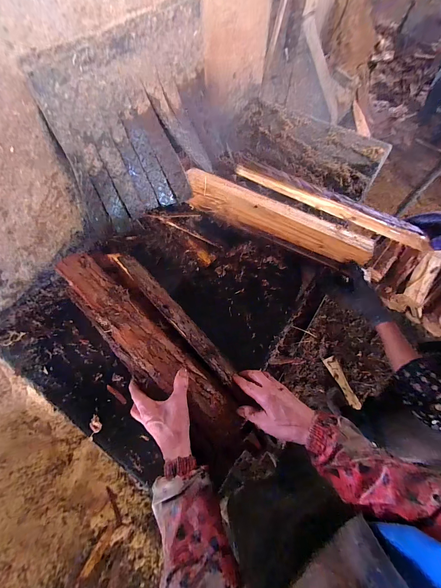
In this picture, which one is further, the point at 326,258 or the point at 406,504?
the point at 326,258

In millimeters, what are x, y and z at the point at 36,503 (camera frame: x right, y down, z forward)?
(-797, 903, 1095)

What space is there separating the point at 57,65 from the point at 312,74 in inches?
70.81

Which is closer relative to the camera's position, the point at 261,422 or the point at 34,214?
the point at 261,422

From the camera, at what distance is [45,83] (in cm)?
38.9

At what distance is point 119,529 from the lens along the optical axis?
102.8cm

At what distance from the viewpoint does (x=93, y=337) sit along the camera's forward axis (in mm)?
548

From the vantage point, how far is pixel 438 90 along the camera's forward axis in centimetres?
190.5

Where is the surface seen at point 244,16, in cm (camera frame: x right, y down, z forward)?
(6.3, -74.1, 67.6)

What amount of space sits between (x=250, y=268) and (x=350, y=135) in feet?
2.09

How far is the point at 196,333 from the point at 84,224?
0.37 m

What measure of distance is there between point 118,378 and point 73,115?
49.2 centimetres

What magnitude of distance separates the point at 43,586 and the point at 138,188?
1.48 m

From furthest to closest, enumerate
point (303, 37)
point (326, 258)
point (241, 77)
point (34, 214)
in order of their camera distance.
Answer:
1. point (303, 37)
2. point (241, 77)
3. point (326, 258)
4. point (34, 214)

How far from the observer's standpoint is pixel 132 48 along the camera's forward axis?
466 mm

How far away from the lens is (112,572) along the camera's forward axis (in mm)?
985

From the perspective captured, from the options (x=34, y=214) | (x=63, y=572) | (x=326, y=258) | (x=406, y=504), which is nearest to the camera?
(x=406, y=504)

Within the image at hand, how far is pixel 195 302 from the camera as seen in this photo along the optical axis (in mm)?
588

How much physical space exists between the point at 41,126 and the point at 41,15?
13.6cm

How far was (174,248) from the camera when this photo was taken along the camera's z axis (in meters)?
0.64

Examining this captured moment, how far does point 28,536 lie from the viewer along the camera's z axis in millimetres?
1035

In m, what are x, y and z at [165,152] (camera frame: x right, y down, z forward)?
(-0.128, -0.329, 0.590)

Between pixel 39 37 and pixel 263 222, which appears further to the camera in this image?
pixel 263 222
